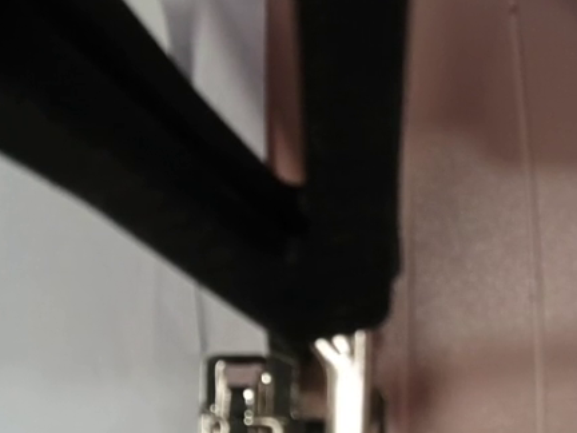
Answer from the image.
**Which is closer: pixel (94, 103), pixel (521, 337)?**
pixel (94, 103)

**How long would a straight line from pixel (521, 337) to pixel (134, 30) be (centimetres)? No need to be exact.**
8 centimeters

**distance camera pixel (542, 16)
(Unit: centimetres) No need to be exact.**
13 centimeters

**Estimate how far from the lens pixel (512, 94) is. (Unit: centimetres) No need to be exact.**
13 centimeters

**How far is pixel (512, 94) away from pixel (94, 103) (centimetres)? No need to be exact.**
8 centimeters

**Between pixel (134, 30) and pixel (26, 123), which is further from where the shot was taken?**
pixel (134, 30)

